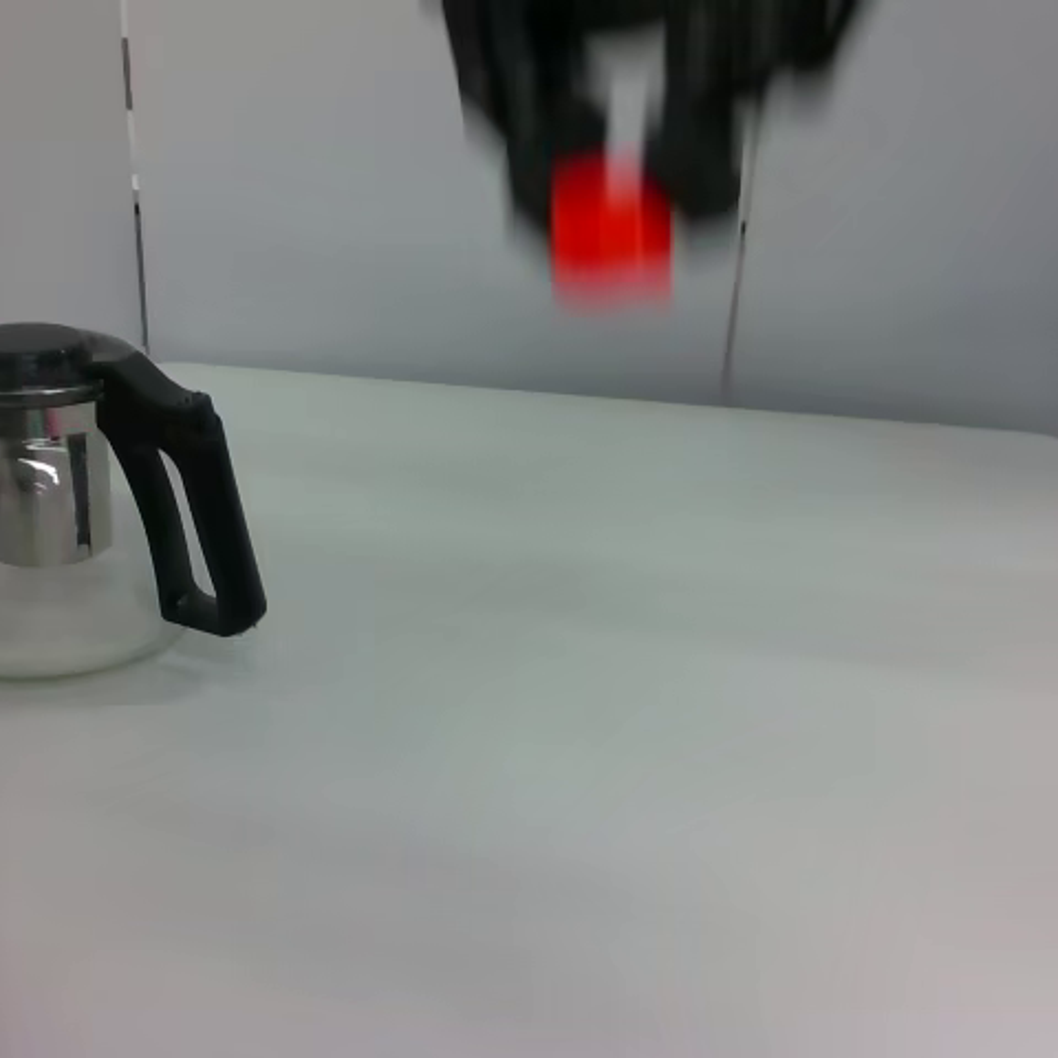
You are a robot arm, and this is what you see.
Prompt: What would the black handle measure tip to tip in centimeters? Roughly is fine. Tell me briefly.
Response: Approximately 11 cm.

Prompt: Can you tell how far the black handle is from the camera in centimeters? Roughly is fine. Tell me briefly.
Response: Approximately 47 cm.

